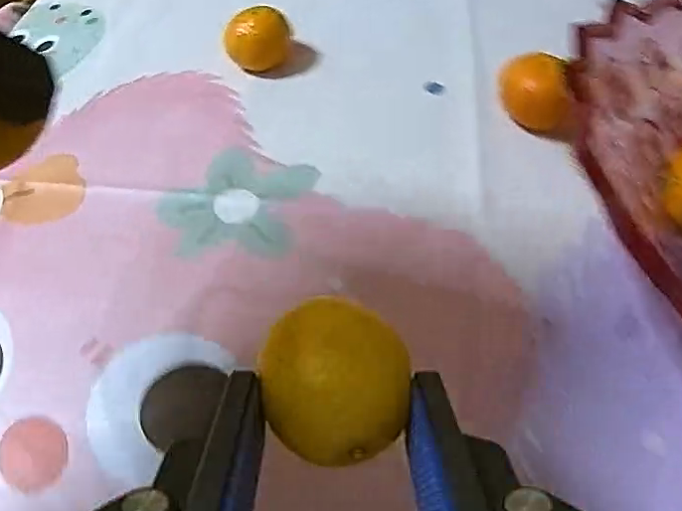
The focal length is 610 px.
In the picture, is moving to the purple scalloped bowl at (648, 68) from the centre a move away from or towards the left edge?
away from

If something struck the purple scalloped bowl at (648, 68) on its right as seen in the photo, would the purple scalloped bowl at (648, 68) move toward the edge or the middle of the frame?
the middle

